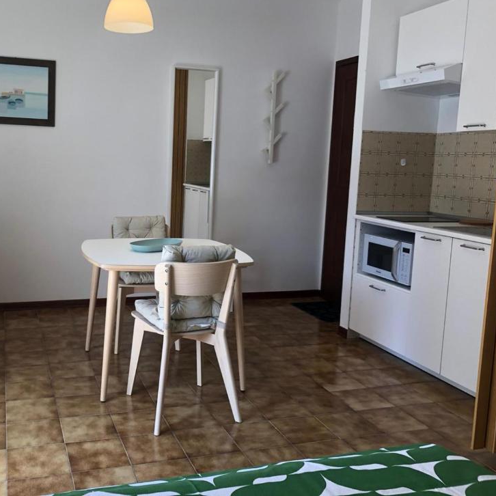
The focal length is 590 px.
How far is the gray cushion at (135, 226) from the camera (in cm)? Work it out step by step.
Opposite edges: (111, 228), (166, 226)
Real size ≈ 36.5 cm
Size in the image = √((166 − 111)² + (228 − 226)²) = 55 px
Distance from the camera = focal length × real size ÷ size in the image = 590 × 36.5 ÷ 55 = 391.5 cm
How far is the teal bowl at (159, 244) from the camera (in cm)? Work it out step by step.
Opposite edges: (130, 245), (182, 242)
Real size ≈ 29.6 cm
Size in the image = √((182 − 130)² + (245 − 242)²) = 52 px
Distance from the camera = focal length × real size ÷ size in the image = 590 × 29.6 ÷ 52 = 335.8 cm
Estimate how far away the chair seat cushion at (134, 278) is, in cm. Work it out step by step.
Opposite edges: (119, 278), (153, 278)
Real size ≈ 20.9 cm
Size in the image = 153 − 119 = 34 px
Distance from the camera = focal length × real size ÷ size in the image = 590 × 20.9 ÷ 34 = 362.7 cm
